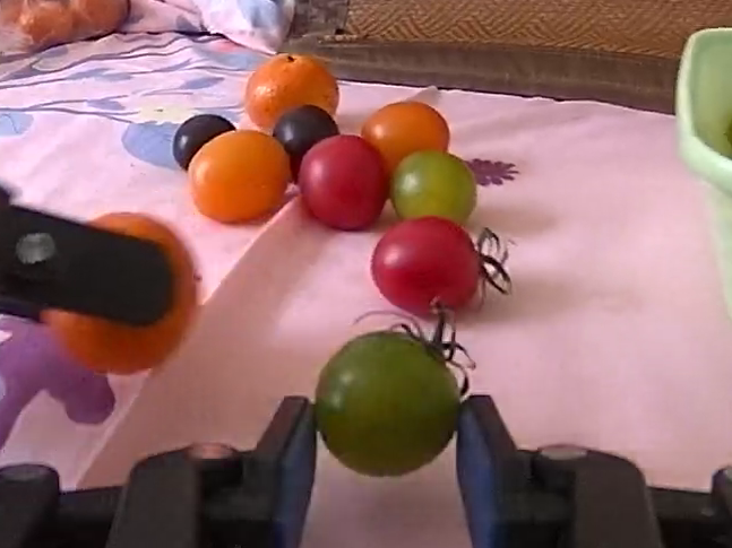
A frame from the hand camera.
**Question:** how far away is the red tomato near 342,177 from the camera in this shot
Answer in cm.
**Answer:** 26.8 cm

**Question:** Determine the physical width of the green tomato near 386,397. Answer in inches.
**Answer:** 1.0 in

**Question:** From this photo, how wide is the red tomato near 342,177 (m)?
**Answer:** 0.029 m

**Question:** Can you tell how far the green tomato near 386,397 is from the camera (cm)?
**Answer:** 13.7 cm

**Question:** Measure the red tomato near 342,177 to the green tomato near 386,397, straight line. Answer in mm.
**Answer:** 138 mm

